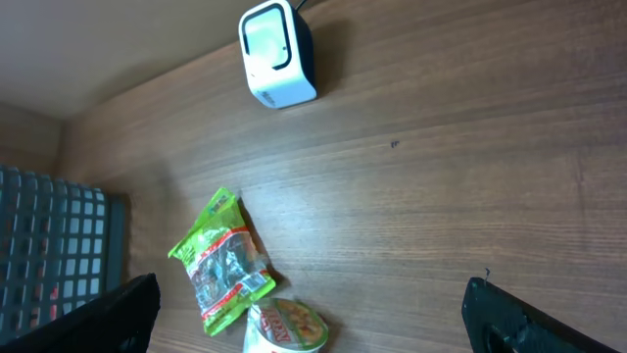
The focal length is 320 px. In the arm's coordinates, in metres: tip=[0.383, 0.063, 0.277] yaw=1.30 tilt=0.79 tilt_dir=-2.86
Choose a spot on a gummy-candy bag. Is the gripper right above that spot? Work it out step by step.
Gummy-candy bag: at (217, 253)
Going straight down, the gripper lands at: (438, 260)
Gap right in the image ≈ -0.296 m
Gap up in the image ≈ 0.004 m
Image right, in the arm's axes = (cos(yaw), sin(yaw)) = (cos(1.30), sin(1.30)) = (0.267, 0.964)
Image up, in the arm's axes = (-sin(yaw), cos(yaw)) = (-0.964, 0.267)
Move = gap right × image right + gap up × image up = -0.296 × (0.267, 0.964) + 0.004 × (-0.964, 0.267) = (-0.083, -0.284) m
New position = tip + move = (0.383, 0.063) + (-0.083, -0.284) = (0.300, -0.221) m
Length of the move = √((-0.083)² + (-0.284)²) = 0.296 m
Lined up (within 0.02 m)? 0.296 ≥ 0.02, so no
